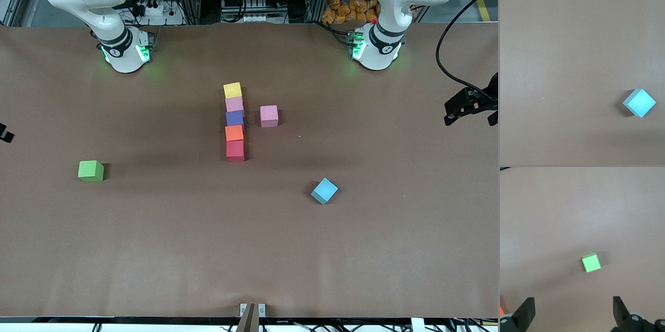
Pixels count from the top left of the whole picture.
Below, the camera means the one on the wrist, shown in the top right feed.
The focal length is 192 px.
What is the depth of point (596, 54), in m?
0.594
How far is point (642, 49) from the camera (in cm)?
59.1
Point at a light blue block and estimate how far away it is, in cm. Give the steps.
Position in the image: (640, 102)
Opposite edges: (630, 111), (648, 93)
Span in pixels = √((648 - 630)² + (111 - 93)²) = 25 px
True span ≈ 7.1 cm
Distance from the camera = focal length × true span / span in pixels = 192 × 7.1 / 25 = 54.5 cm
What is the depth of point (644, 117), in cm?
61.5
